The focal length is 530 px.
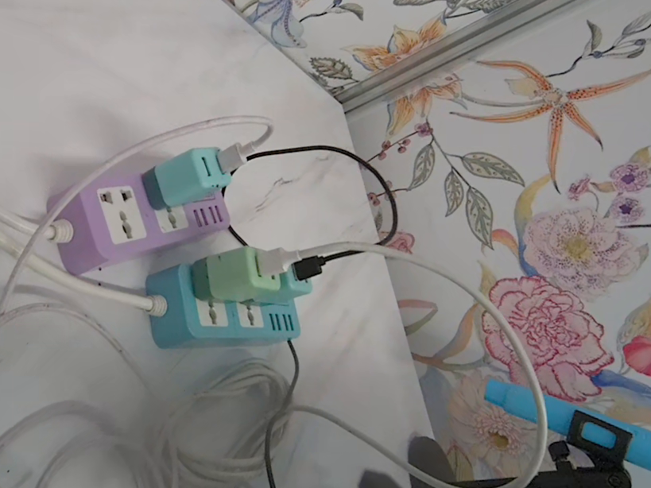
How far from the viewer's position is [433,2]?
843 millimetres

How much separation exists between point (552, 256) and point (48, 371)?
73.4cm

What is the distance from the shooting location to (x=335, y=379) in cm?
58.7

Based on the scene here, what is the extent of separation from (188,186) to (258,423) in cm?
19.1

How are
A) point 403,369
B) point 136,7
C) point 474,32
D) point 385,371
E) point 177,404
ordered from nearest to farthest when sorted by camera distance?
point 177,404
point 136,7
point 385,371
point 403,369
point 474,32

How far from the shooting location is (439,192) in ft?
3.042

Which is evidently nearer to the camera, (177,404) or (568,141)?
(177,404)

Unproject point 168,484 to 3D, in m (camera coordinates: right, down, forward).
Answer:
(-0.093, 0.134, 0.315)

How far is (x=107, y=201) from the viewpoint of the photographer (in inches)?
11.87

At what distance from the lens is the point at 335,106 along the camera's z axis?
90.2 cm

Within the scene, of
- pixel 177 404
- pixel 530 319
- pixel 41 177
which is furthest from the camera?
pixel 530 319

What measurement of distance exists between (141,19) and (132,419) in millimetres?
329

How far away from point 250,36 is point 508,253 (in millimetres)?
467

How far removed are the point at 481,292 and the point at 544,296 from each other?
0.074 m

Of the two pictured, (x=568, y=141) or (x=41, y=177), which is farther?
(x=568, y=141)

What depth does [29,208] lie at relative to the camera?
0.278 metres

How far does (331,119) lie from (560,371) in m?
0.434

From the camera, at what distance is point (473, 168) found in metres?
0.914

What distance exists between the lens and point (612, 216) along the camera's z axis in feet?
2.741

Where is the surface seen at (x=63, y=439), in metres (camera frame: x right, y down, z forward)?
(-0.135, 0.097, 0.259)

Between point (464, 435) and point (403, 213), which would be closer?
point (464, 435)

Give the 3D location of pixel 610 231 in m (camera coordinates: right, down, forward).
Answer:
(0.343, -0.020, 0.834)

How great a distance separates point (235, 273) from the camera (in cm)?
34.3
